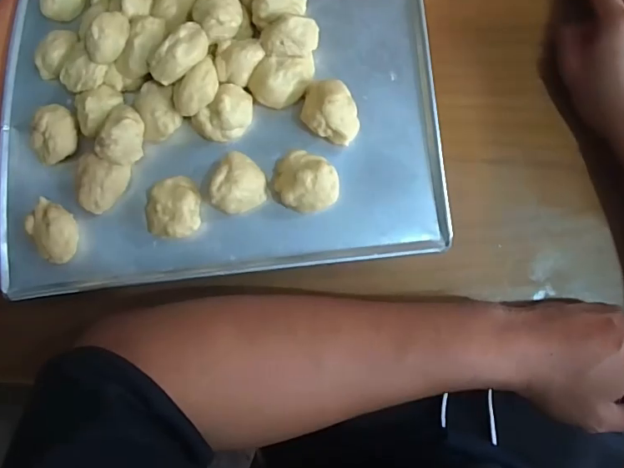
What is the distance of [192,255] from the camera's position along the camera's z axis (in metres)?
0.328

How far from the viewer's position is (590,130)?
32.2cm

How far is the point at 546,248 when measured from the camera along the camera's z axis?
345 mm

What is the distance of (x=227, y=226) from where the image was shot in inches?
12.95

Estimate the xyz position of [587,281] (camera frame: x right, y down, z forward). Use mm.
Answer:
(201, 36, 339)

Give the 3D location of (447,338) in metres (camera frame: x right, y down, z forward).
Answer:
(0.075, 0.060, 0.281)

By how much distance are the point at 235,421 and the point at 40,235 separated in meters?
0.174

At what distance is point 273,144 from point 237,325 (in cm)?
11.7

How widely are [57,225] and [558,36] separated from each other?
38.3cm

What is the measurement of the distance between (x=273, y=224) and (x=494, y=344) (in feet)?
0.501

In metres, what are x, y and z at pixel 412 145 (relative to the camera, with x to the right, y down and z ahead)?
(0.064, -0.057, 0.324)

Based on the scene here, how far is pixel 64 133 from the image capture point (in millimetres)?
319

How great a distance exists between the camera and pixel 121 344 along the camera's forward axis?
0.902 feet

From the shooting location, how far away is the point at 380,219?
32.1 centimetres

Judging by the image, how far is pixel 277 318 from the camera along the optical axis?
0.949ft

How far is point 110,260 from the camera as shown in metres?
0.330

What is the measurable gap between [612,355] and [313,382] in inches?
6.98

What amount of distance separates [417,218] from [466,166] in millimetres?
66
